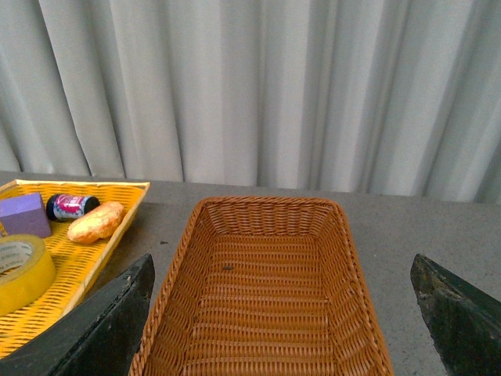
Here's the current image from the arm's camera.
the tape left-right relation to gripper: Left
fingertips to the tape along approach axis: 21.5 centimeters
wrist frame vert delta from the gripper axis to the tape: 24.2 centimeters down
